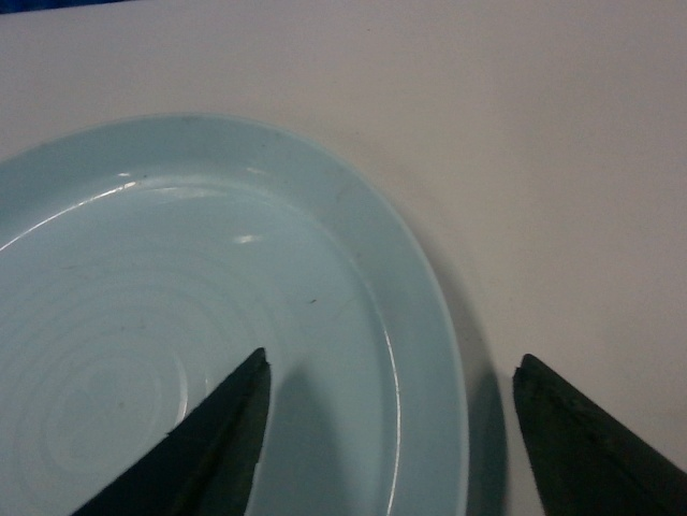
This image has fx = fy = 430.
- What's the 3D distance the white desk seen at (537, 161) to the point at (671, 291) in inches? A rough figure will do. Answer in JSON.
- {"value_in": 2}
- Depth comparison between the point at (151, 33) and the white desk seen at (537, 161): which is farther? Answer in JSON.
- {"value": "point at (151, 33)"}
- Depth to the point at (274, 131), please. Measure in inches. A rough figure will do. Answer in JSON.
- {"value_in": 6}
